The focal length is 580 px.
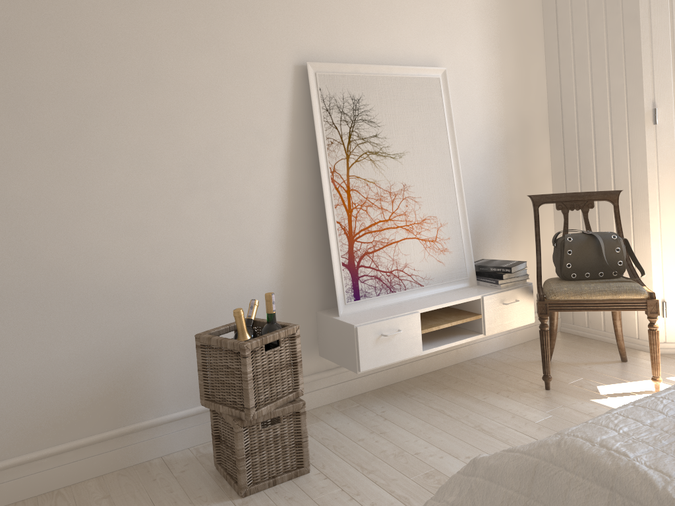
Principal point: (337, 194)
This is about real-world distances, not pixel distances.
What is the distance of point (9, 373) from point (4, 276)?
347mm

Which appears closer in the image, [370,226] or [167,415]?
[167,415]

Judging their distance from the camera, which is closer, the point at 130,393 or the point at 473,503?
the point at 473,503

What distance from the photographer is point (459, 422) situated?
246 cm

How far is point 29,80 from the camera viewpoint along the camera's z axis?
211 centimetres

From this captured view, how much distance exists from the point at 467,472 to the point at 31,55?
6.49 feet

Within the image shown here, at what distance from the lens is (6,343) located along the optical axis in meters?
2.07

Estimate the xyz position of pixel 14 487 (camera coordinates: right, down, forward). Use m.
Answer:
(-1.15, 1.05, 2.07)

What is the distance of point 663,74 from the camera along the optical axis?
3043 mm

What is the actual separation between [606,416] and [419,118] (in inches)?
75.1

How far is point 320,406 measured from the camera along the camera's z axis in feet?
8.95

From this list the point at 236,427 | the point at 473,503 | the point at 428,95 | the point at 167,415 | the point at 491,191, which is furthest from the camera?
the point at 491,191

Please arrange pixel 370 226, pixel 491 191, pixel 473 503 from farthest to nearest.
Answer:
1. pixel 491 191
2. pixel 370 226
3. pixel 473 503

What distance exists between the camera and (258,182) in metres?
2.58

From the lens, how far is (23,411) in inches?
82.7

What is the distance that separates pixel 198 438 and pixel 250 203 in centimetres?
101

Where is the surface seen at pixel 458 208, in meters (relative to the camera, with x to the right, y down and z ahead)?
(0.63, 0.07, 3.05)

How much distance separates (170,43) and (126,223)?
29.5 inches

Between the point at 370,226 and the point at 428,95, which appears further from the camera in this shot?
the point at 428,95

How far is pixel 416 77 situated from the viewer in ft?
9.88

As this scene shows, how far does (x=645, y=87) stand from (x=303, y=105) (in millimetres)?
1823

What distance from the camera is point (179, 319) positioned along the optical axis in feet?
7.86

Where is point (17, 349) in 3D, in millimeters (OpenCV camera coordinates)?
(-1150, 557, 2089)
